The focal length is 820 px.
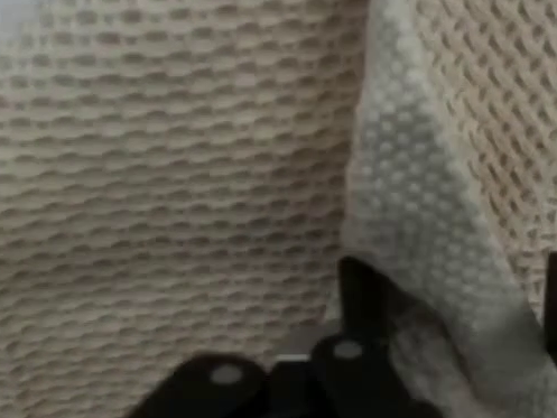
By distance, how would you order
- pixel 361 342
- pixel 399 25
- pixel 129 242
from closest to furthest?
pixel 361 342 < pixel 399 25 < pixel 129 242

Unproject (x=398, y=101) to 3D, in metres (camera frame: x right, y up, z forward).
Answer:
(0.022, 0.020, 0.149)

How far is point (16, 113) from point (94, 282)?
42 millimetres

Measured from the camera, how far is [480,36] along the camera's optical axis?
16.4 centimetres

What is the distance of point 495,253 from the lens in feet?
0.511

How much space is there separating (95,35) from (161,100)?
17 millimetres

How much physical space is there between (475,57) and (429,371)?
65 mm

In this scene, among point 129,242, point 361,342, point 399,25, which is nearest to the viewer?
point 361,342

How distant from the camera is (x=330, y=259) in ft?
0.591

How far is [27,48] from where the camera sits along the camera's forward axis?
0.155 metres

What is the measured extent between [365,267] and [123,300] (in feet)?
0.185

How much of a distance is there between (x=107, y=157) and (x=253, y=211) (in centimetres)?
3.2

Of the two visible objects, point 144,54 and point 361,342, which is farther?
point 144,54

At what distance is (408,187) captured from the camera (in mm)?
154

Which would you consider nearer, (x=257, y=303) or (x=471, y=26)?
(x=471, y=26)

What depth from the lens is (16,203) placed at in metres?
0.166

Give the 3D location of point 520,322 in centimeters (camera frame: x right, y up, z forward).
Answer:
(4.8, -2.3, 16.1)

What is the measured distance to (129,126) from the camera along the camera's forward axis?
0.158m

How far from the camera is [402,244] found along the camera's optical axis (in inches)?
6.23

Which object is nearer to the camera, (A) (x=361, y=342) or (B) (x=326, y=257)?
(A) (x=361, y=342)

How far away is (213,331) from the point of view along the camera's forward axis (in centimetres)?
18.9

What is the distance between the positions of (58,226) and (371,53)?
73 millimetres

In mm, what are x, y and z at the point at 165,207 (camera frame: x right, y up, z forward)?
(-24, 0, 172)
